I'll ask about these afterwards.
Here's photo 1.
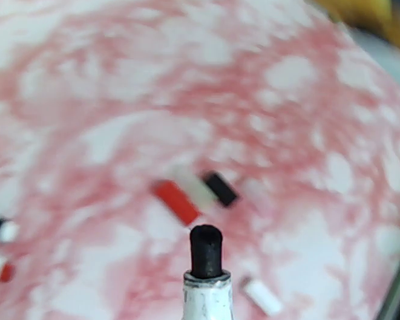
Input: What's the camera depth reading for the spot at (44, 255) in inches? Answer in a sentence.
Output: Looking through the camera, the spot at (44, 255) is about 10.5 inches away.
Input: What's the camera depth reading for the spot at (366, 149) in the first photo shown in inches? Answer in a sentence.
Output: The spot at (366, 149) in the first photo shown has a depth from the camera of 17.4 inches.
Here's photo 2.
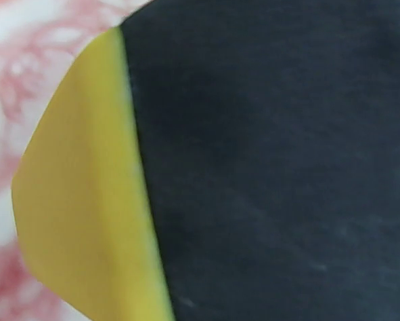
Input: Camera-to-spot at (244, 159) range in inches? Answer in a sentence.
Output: The camera is separated from the spot at (244, 159) by 1.7 inches.
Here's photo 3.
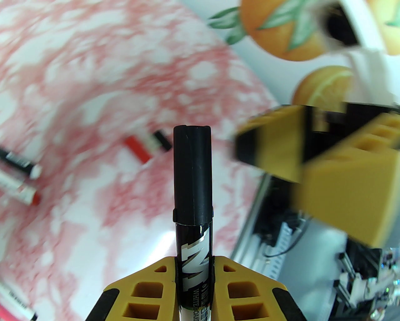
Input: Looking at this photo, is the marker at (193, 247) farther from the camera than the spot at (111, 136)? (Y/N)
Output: N
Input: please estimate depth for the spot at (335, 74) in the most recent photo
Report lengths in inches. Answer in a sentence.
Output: Relative to the camera, the spot at (335, 74) in the most recent photo sits at a depth of 17.1 inches.
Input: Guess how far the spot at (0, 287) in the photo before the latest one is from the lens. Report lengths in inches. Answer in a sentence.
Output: From the look of it, the spot at (0, 287) in the photo before the latest one is 9.7 inches from the camera.
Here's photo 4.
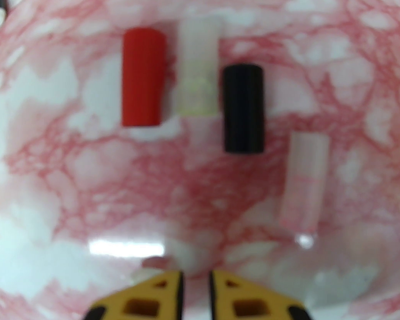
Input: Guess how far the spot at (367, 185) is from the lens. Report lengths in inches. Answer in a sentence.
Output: The estimated depth of the spot at (367, 185) from the camera is 3.6 inches.
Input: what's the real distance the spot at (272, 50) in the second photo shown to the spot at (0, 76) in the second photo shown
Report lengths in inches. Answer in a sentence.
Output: distance from the spot at (272, 50) in the second photo shown to the spot at (0, 76) in the second photo shown is roughly 13.4 inches
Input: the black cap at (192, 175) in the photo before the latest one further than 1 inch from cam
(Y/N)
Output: Y
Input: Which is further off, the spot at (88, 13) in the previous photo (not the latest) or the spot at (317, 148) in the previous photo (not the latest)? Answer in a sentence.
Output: When the spot at (88, 13) in the previous photo (not the latest) and the spot at (317, 148) in the previous photo (not the latest) are compared by camera distance, the farther is the spot at (88, 13) in the previous photo (not the latest).
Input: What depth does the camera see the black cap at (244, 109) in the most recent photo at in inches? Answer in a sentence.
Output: The z-distance from the camera to the black cap at (244, 109) in the most recent photo is 3.3 inches.
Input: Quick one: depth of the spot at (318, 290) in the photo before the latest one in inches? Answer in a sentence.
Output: Looking through the camera, the spot at (318, 290) in the photo before the latest one is about 16.9 inches away.
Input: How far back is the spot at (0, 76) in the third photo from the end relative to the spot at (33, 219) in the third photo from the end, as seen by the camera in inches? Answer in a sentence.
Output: The spot at (0, 76) in the third photo from the end is farther from the camera than the spot at (33, 219) in the third photo from the end by 10.6 inches.
